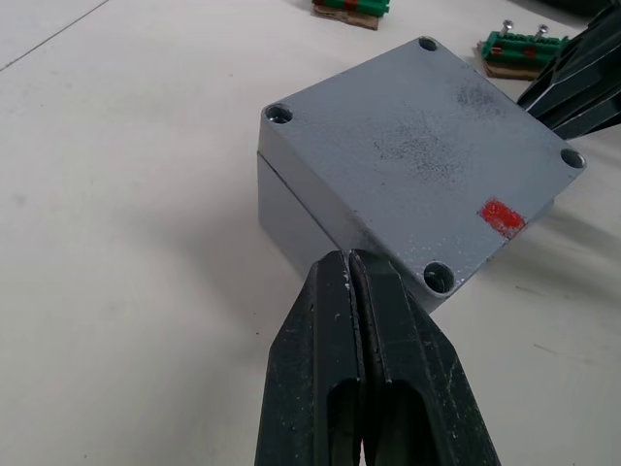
How much greater is the camera distance to the surface at (229, 277) than to the surface at (447, 363)?
A. 47 mm
B. 126 mm
C. 77 mm
Answer: C.
Which one is closer up, the surface at (497, 132) or the surface at (128, 152)?
A. the surface at (497, 132)
B. the surface at (128, 152)
Answer: A.
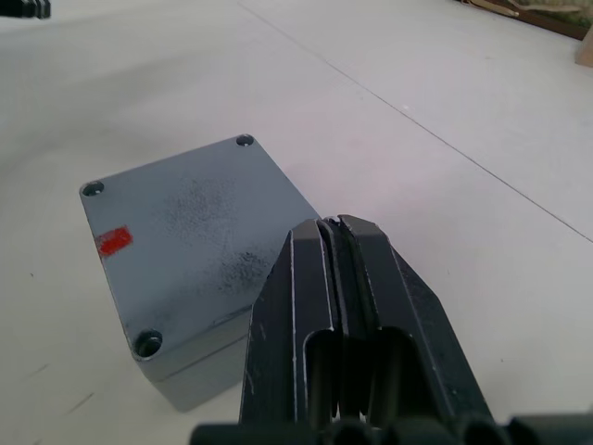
How much greater is the camera distance to the surface at (103, 223) than to the surface at (380, 288)?
A. 51 mm
B. 99 mm
C. 189 mm
D. 364 mm
Answer: A.
Which one is closer up, the surface at (180, 215) or the surface at (204, 427)?
A. the surface at (204, 427)
B. the surface at (180, 215)
Answer: A.
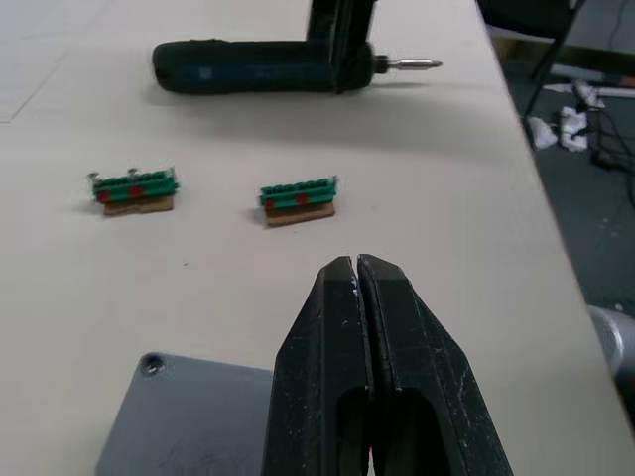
How much greater is the camera distance to the surface at (80, 219) than to the surface at (347, 331)?
A. 84 mm
B. 171 mm
Answer: B.
Which one is closer up, the surface at (70, 43) or the surface at (101, 200)?
A. the surface at (101, 200)
B. the surface at (70, 43)
Answer: A.
